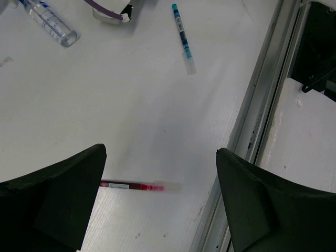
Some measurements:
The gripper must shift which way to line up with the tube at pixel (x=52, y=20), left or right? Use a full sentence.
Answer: To bring the tool in line with the tube at pixel (x=52, y=20), nudge it left.
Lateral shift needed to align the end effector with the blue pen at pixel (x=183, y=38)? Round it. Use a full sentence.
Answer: Measured sideways from the fingers, the position of the blue pen at pixel (x=183, y=38) is 3 centimeters right.
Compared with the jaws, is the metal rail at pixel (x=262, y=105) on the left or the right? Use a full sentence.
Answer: To bring the tool in line with the metal rail at pixel (x=262, y=105), nudge it right.
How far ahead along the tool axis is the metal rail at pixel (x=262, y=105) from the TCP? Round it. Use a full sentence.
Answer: Along where the gripper points, the separation between its tips and the metal rail at pixel (x=262, y=105) is 20 centimeters.
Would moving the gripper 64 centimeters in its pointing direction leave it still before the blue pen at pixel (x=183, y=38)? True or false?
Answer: false
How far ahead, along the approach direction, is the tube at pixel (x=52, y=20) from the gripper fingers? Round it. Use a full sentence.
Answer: Along the gripper's pointing direction, the tube at pixel (x=52, y=20) lies ahead of the fingertips by 24 centimeters.
